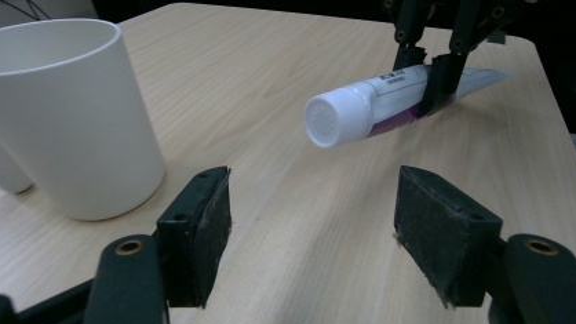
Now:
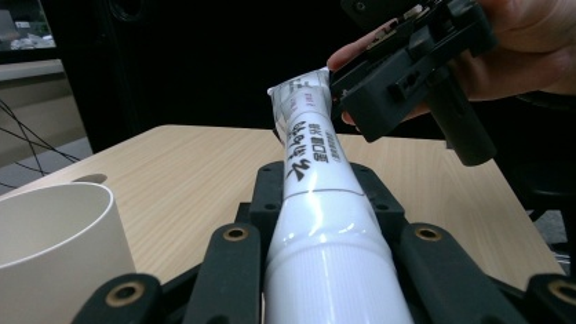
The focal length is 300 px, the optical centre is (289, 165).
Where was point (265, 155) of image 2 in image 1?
[284, 37]
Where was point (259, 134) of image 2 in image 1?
[280, 16]
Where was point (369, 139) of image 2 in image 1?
moved
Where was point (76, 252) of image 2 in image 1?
[85, 74]
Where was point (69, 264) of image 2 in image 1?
[79, 84]
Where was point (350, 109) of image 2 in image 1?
moved
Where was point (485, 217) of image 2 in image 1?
[514, 109]
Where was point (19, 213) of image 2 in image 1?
[27, 44]
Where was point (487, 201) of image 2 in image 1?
[519, 95]
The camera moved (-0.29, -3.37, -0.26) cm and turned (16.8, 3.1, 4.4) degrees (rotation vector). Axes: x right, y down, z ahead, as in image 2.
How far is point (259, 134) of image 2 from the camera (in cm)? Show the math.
Same point in image 1: (280, 16)
Lens distortion: small
With the camera's turn undone = (280, 16) rotated by (-16.8, -3.1, -4.4) degrees = (258, 115)
Parallax in y = 115 - 134 = -19 px
Pixels from centre = 115 - 165 = -50 px
Depth = (focal length * move down - pixels from centre * move ahead) / parallax = (300 * (-3.37) - (-50) * (-0.26)) / (-19) = (-1011 - 13) / (-19) = -1024 / (-19) = 53.9 cm
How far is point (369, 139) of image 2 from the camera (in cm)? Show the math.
Same point in image 1: it moved, so can't triangulate
Depth ≈ 13.2 cm
